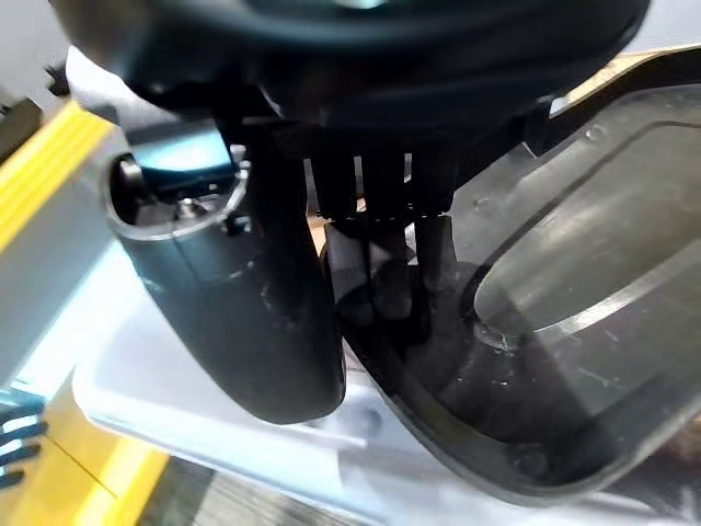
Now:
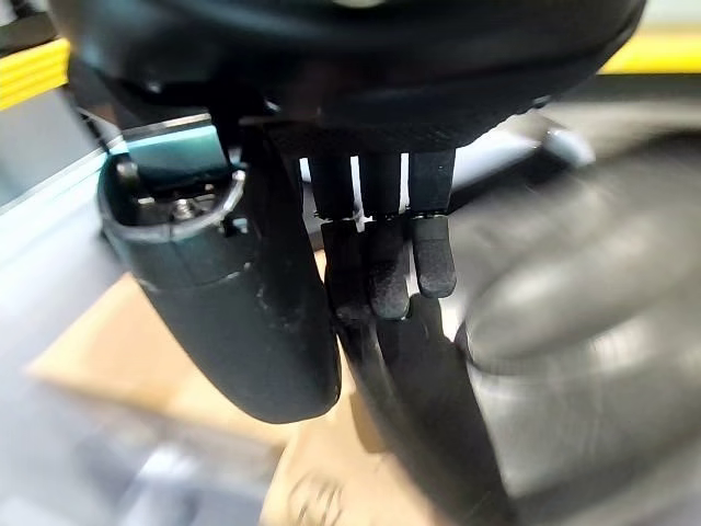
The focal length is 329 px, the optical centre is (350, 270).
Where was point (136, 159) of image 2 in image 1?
on the gripper
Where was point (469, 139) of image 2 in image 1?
on the gripper
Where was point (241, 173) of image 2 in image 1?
on the gripper
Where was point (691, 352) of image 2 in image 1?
out of view
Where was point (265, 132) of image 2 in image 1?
on the gripper
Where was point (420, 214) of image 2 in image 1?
moved
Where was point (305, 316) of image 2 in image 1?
on the gripper
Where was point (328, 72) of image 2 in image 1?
on the gripper
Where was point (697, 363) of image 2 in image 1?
out of view
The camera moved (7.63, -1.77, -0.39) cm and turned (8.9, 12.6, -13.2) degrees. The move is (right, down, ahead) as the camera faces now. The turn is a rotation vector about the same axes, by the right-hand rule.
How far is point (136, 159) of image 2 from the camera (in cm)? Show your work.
Same point in image 1: it moves with the camera, so can't triangulate
Estimated depth ~ 5.1 cm
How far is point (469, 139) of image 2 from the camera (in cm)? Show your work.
Same point in image 1: it moves with the camera, so can't triangulate
Estimated depth ~ 7.3 cm
